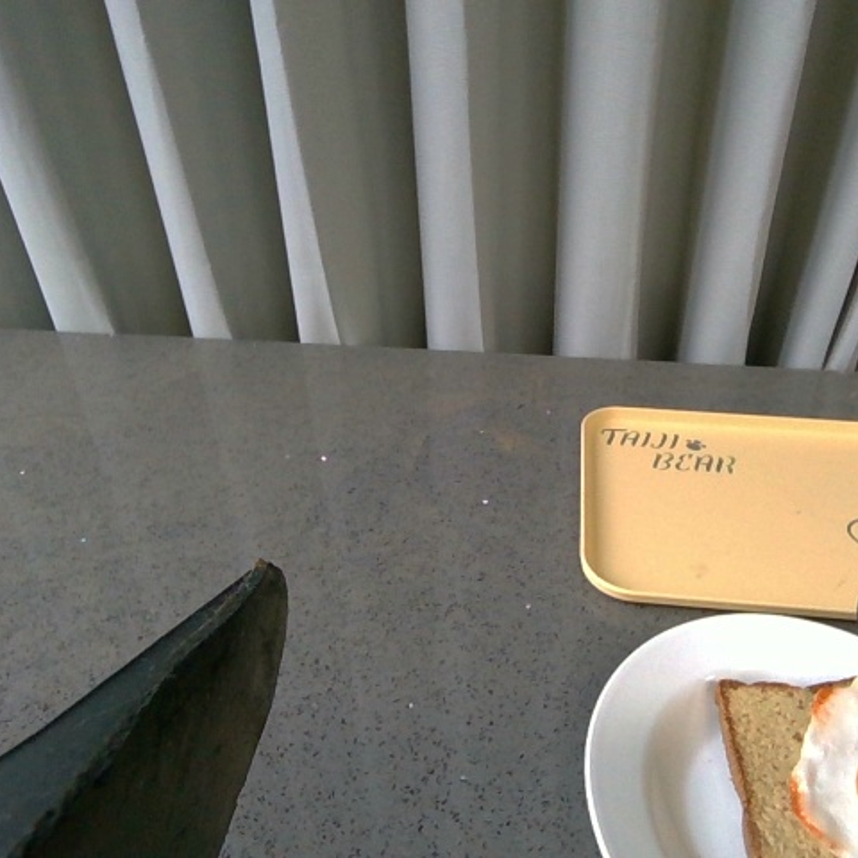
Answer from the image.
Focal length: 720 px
**Which way in the onboard image, up or down, gets the tool pointing at the plate near (647, 749)?
[A] up [B] down**
B

**Along the gripper's forward direction, how far do the fingertips have left to the plate near (647, 749)?
[A] 7.2 cm [B] 14.2 cm**
B

**do i go right to grab the plate near (647, 749)?
[A] Yes [B] No**
A

